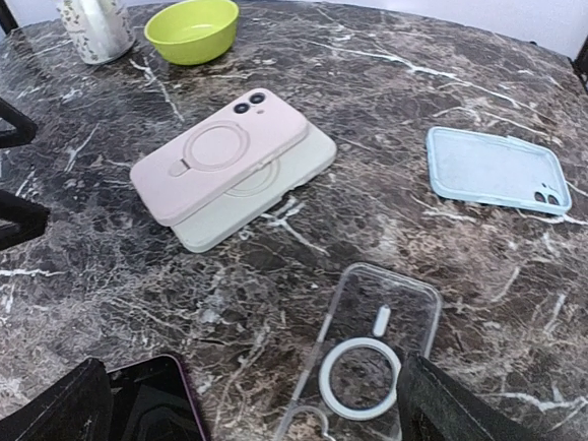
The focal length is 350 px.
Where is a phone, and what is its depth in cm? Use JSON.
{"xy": [194, 169], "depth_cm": 27.6}
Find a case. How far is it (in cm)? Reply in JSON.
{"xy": [476, 167], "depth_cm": 26.8}
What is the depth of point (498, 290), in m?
0.215
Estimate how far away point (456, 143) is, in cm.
28.4
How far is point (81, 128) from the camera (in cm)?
36.1
